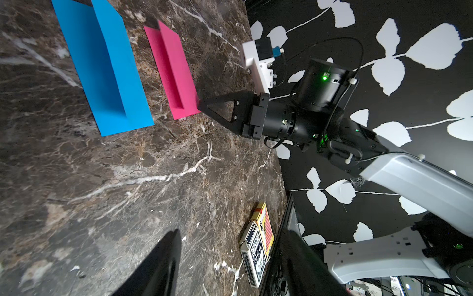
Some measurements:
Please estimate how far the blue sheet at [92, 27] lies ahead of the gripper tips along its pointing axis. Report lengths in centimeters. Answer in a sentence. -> The gripper's remaining advance to be level with the blue sheet at [92, 27] is 13.3 centimeters.
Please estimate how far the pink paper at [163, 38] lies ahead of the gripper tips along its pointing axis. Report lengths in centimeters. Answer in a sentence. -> The gripper's remaining advance to be level with the pink paper at [163, 38] is 20.0 centimeters.
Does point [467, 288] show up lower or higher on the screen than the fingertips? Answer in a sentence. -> Point [467, 288] is lower in the picture.
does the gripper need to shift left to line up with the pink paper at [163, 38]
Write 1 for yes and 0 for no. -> 1
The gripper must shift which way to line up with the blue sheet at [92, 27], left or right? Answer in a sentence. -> Relative to the end effector, the blue sheet at [92, 27] falls on the left.
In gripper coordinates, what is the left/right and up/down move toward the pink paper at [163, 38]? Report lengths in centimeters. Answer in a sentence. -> The in-plane displacement from the gripper axis to the pink paper at [163, 38] amounts to 9.4 centimeters to the left and 10.6 centimeters up.
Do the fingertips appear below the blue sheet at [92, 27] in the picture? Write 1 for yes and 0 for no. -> 1.
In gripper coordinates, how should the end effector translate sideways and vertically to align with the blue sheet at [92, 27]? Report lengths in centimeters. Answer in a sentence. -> To center the blue sheet at [92, 27] on the tool axis, the gripper moves 13.9 centimeters to the left and 11.0 centimeters up.
